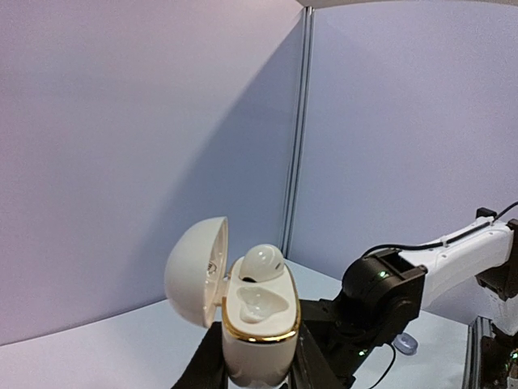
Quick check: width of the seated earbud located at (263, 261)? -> Probably around 13 mm.
